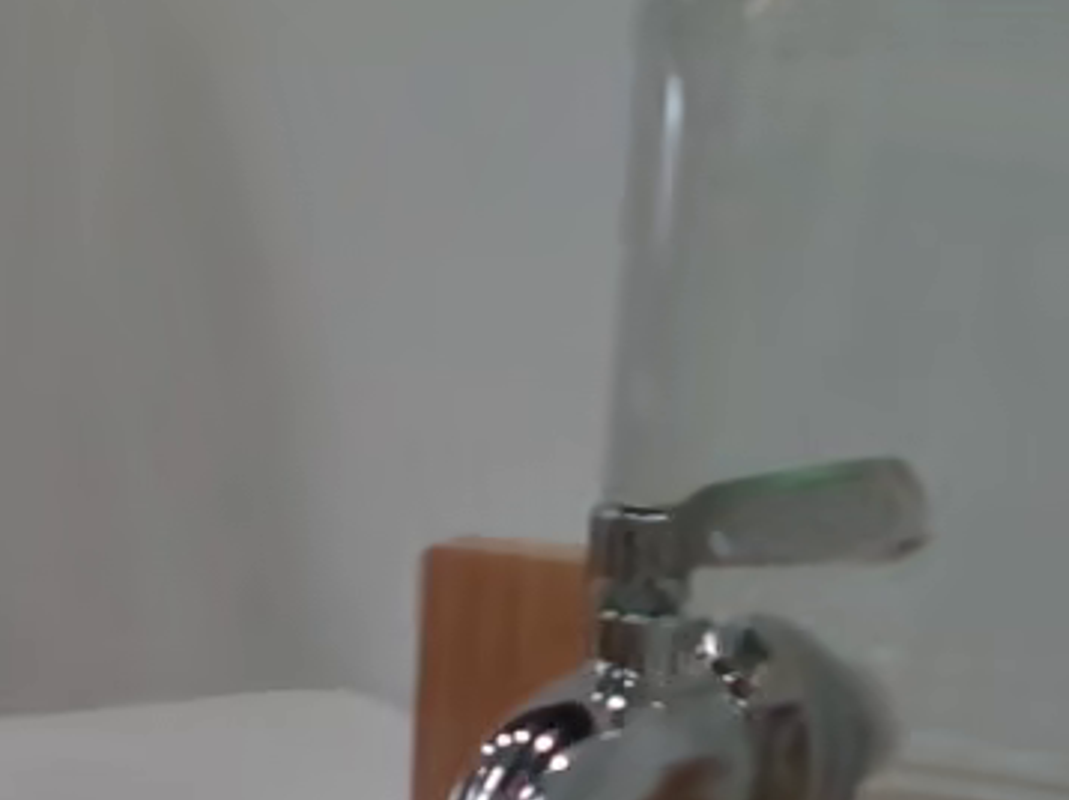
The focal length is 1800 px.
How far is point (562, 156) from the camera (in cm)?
67.8
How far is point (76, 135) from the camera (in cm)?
99.3
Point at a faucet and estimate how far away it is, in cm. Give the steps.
Pixel: (727, 735)
Opposite edges: (593, 658), (855, 790)
Apparent size = sqrt((855 - 593)^2 + (790 - 658)^2) = 293 px
Physical size ≈ 4.1 cm
Depth = focal length * physical size / apparent size = 1800 * 4.1 / 293 = 25.2 cm
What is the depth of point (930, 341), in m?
0.234
